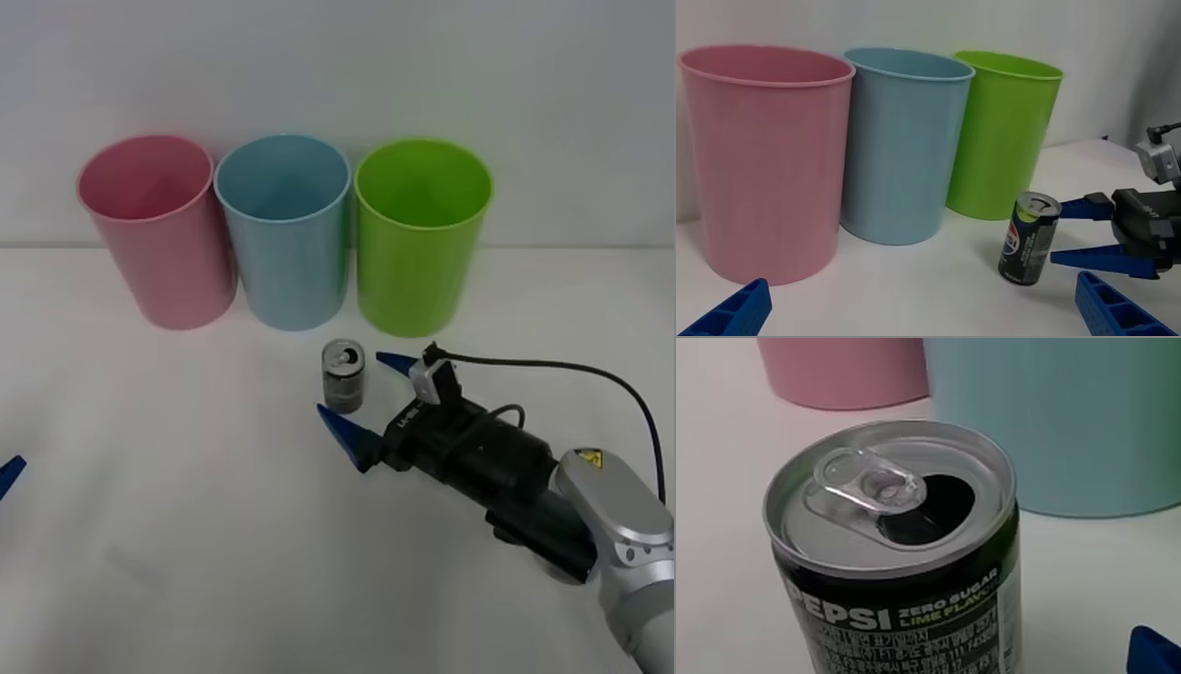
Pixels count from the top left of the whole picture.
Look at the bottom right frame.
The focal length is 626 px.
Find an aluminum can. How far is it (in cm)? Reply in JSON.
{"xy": [903, 631], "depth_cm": 11.6}
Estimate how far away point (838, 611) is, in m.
0.12
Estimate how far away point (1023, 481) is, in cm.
26.8
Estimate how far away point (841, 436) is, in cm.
14.8
